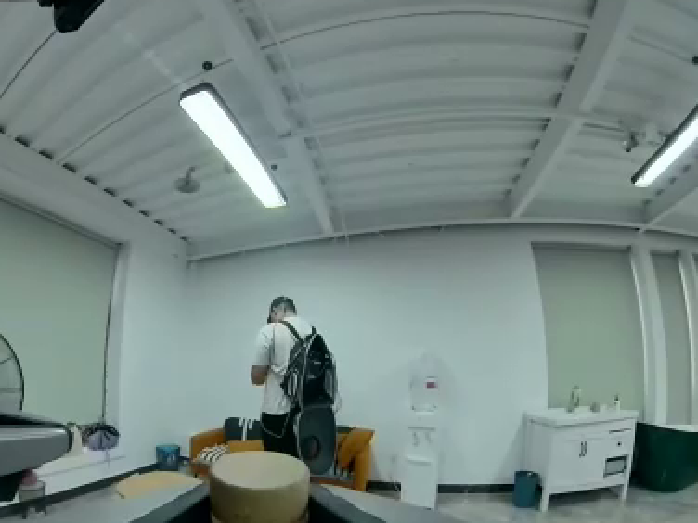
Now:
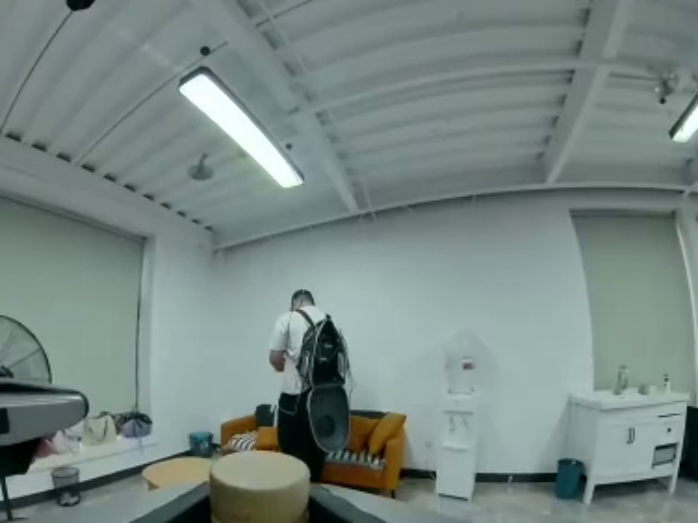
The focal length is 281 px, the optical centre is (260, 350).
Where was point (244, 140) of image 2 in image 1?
[234, 157]
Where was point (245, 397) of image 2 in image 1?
[214, 411]
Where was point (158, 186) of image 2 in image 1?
[139, 193]
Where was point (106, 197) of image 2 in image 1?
[84, 199]
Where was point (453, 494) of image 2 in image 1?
[417, 504]
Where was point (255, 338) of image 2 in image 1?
[224, 351]
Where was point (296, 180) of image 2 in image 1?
[279, 201]
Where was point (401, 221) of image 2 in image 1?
[373, 246]
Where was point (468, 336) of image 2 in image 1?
[433, 358]
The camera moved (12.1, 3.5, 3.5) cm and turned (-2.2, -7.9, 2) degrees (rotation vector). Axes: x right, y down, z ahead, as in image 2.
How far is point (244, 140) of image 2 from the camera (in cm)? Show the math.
In image 1: (234, 157)
Lens distortion: too large to triangulate
Depth ≈ 156.5 cm
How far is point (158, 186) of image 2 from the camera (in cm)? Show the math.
In image 1: (139, 193)
Lens distortion: too large to triangulate
Depth ≈ 266.1 cm
